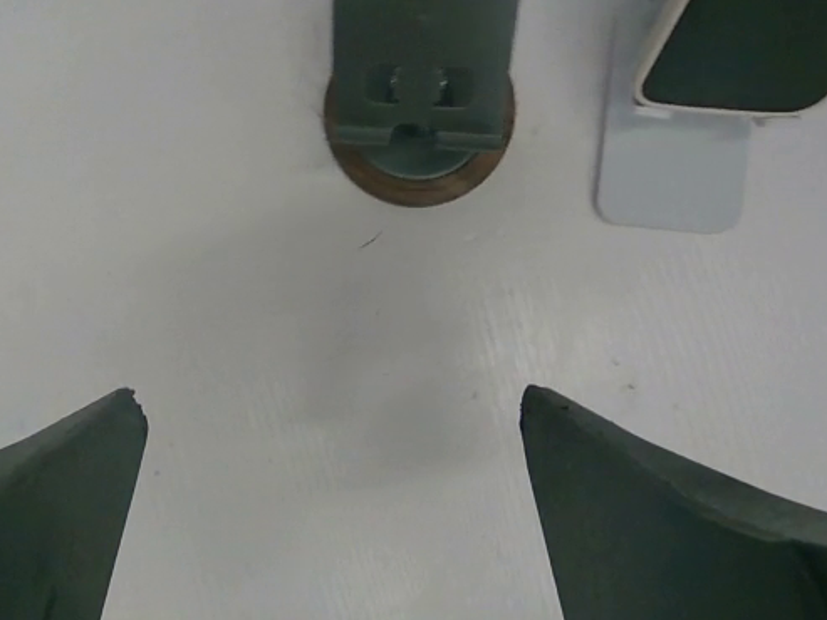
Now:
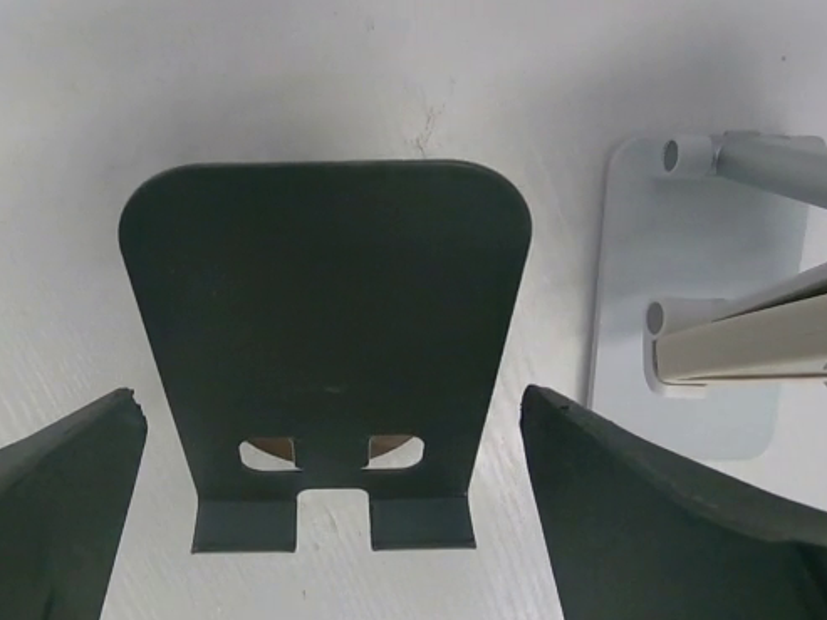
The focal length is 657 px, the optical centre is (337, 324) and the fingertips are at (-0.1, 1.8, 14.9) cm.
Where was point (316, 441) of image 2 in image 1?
[410, 71]
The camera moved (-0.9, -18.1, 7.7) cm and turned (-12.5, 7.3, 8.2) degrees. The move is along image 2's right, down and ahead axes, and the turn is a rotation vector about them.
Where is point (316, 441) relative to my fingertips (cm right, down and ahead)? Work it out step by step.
Same point in image 1: (410, 71)
Lens distortion: small
Without the rotation = (410, 71) rotated by (12.5, -7.3, -8.2) degrees = (277, -113)
Parallax in y = -113 − 441 = -554 px
Pixels from centre = -113 − 324 = -437 px
Depth = (focal length × move down − pixels from centre × move ahead) / parallax = (657 × (-18.1) − (-437) × 7.7) / (-554) = (-11891.7 − (-3364.9)) / (-554) = -8526.8 / (-554) = 15.4 cm
Right of the camera = (x − centre x) × depth / focal length = (316 − 337) × 15.4 / 657 = -0.5 cm
Down from the camera = (y − centre y) × depth / focal length = (441 − 324) × 15.4 / 657 = 2.7 cm
From the fingertips = (right, down, depth) − fingertips = (-0.5, 2.7, 15.4) − (-0.1, 1.8, 14.9) = (-0.4, 0.9, 0.5) cm
Between the fingers? yes
